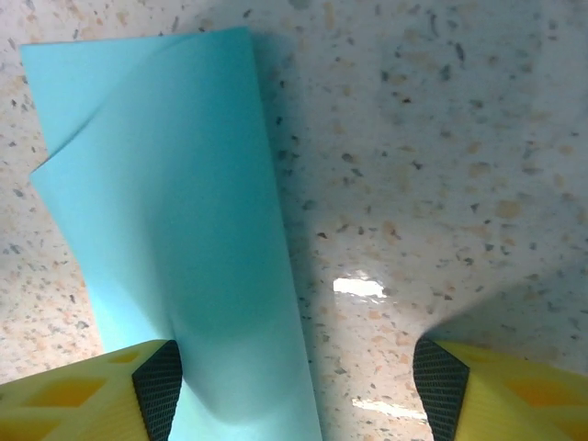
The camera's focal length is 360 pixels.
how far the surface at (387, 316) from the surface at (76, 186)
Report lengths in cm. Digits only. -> 9.9
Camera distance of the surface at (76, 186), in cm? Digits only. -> 11.0
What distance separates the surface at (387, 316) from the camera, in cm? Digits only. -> 9.1
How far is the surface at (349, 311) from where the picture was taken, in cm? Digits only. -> 9.5
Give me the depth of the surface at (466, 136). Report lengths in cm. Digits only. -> 7.0
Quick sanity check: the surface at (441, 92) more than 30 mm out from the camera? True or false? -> true
